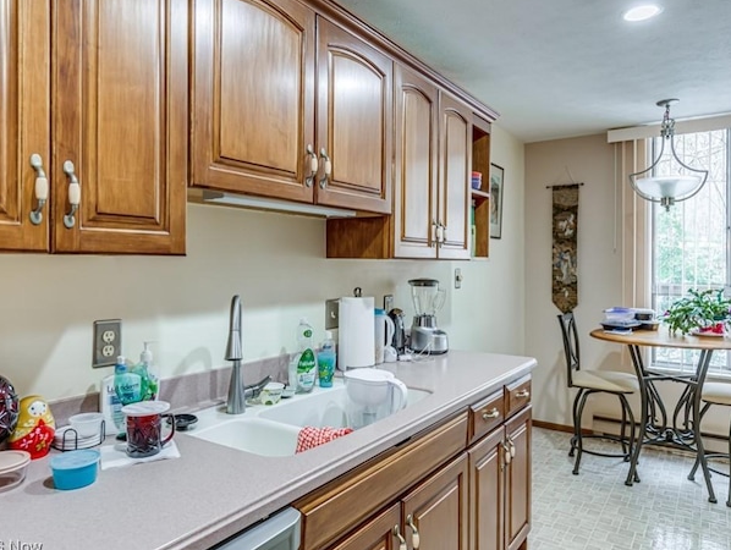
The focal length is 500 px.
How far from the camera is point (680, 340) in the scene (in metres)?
3.03

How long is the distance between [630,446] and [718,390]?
2.16 ft

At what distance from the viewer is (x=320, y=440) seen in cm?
129

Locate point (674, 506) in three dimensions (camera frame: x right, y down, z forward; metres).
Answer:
(1.76, 1.32, 2.88)

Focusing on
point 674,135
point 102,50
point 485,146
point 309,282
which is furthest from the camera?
point 674,135

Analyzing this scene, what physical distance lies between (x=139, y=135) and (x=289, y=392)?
1.02 meters

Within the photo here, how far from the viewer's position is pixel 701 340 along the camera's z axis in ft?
9.94

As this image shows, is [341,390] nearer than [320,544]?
No

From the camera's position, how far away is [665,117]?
3.38 m

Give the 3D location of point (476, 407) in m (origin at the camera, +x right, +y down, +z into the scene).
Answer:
(0.40, 0.49, 1.83)

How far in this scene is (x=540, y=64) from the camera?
2556mm

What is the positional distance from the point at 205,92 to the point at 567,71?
217cm

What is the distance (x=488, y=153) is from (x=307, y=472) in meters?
2.23

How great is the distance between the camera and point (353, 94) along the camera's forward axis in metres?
1.72

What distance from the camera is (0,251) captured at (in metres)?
0.86

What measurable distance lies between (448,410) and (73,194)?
1.23 meters

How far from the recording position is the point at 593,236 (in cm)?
403

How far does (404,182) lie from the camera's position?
202cm

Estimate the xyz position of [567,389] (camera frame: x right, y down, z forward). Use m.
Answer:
(1.67, 0.94, 4.15)

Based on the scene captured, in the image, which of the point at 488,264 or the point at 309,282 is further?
the point at 488,264

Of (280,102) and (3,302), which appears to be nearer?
(3,302)

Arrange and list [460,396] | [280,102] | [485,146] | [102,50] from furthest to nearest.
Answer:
[485,146], [460,396], [280,102], [102,50]

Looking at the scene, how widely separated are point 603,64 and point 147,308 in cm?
247
